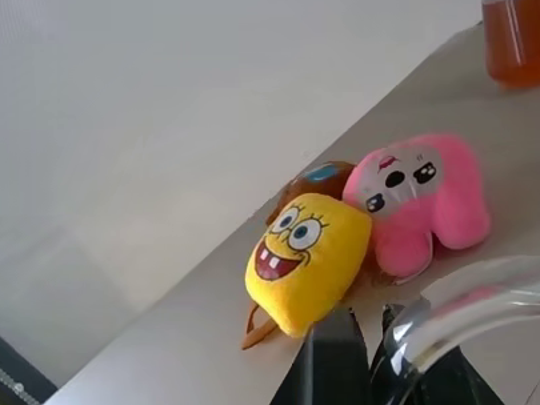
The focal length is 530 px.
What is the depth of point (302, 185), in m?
0.399
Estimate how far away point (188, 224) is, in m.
0.669
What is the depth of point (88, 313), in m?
0.614
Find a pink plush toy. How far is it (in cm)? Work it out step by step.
Pixel: (418, 185)
Edge pixels: (373, 224), (478, 170)
Span in the image = sqrt((478 - 373)**2 + (224 - 170)**2) = 118 px
Actual span ~ 7.1 cm
Distance = focal length * actual span / span in the image = 530 * 7.1 / 118 = 31.9 cm
